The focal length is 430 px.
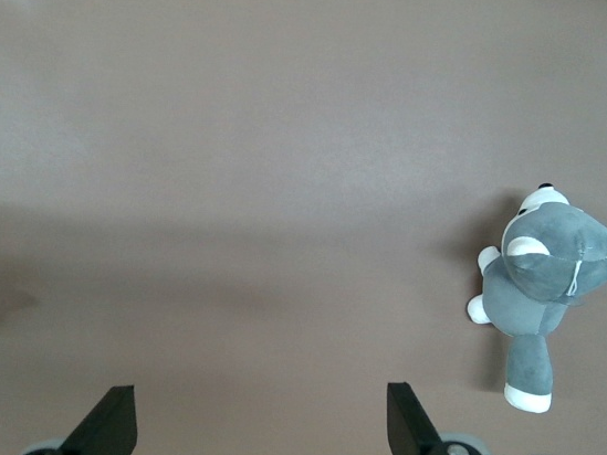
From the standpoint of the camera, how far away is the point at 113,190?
619 millimetres

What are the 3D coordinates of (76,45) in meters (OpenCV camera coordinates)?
(-0.325, -0.261, 0.602)

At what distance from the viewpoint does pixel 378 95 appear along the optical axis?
602 mm

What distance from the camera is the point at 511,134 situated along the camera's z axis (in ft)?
1.977

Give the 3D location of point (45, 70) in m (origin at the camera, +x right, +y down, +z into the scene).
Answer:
(-0.372, -0.228, 0.605)

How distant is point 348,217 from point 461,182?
0.542 feet

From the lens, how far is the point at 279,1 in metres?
0.593

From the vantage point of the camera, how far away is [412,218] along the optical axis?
615mm

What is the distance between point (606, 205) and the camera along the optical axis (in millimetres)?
608

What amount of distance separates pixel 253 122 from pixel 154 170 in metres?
0.161

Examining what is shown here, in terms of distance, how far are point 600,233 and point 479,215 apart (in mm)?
162

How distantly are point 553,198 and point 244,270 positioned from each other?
1.347 feet

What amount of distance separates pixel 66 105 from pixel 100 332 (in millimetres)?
341

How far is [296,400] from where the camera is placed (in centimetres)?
64.1

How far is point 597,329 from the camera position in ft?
2.045

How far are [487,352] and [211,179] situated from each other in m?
0.475

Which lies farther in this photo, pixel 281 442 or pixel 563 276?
pixel 281 442

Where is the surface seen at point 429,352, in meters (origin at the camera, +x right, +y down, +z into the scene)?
(0.185, 0.185, 0.632)

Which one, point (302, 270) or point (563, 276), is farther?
point (302, 270)

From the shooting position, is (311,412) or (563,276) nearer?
(563,276)

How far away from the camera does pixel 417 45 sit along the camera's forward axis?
59.5cm
